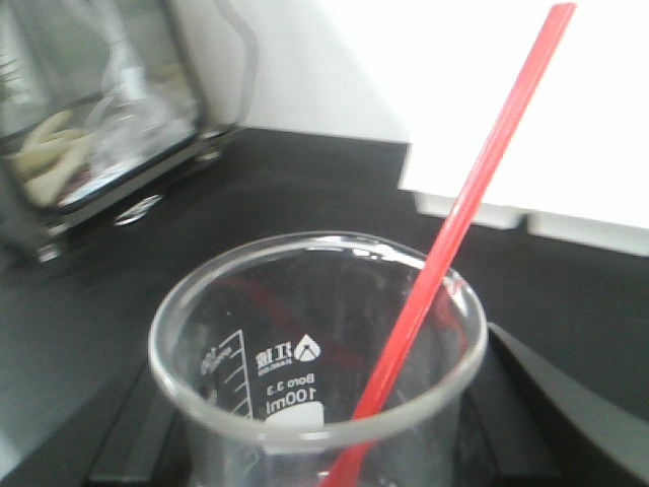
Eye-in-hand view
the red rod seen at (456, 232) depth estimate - 114 millimeters
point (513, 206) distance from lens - 591 millimeters
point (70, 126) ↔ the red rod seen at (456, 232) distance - 896 millimeters
